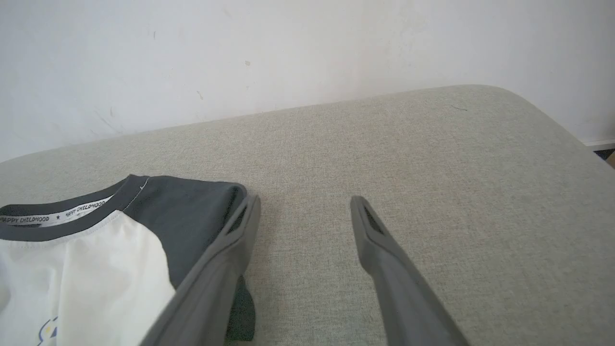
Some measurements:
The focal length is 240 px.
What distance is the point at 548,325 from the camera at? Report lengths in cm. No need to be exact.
14cm
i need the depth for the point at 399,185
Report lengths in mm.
232mm
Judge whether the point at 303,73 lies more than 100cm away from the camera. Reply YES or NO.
NO
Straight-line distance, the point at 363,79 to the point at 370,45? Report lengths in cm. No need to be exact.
7cm
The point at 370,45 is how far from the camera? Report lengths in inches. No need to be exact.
17in
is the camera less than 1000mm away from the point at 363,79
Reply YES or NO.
YES
